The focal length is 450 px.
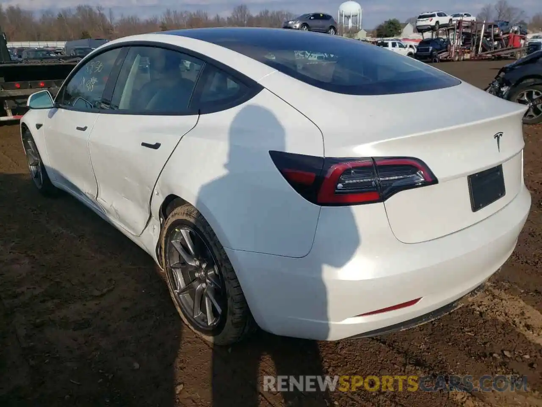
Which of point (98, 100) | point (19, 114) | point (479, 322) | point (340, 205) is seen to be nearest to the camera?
point (340, 205)

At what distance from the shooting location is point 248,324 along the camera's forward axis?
2385mm

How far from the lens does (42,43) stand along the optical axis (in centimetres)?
5088

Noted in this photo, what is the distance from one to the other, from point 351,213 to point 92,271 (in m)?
2.36

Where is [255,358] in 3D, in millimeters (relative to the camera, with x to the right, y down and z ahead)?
(-87, 865, 2514)

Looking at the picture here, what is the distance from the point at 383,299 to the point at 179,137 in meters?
1.37

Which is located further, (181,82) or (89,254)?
(89,254)

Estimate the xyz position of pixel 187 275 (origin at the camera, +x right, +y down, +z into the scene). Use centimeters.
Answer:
(-50, 43, 271)

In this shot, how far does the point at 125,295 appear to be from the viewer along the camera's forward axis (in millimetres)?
3109

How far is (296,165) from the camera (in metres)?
1.91

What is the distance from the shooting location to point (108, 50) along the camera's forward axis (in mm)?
3520

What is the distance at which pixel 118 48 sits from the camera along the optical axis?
11.1 ft

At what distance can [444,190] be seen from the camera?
1.95m

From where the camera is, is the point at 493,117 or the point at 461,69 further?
the point at 461,69

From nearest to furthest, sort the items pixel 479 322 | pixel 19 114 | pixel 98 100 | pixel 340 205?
pixel 340 205, pixel 479 322, pixel 98 100, pixel 19 114

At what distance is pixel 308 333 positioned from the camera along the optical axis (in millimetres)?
2096

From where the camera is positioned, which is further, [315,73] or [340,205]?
[315,73]

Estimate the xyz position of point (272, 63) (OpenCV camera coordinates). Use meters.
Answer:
(0.01, -0.75, 2.41)

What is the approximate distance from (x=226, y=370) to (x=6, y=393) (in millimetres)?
1113

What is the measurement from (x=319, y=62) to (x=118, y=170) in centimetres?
150

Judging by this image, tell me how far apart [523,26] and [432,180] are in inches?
2009

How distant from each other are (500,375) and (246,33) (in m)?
2.54

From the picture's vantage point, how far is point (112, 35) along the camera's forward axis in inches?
2243
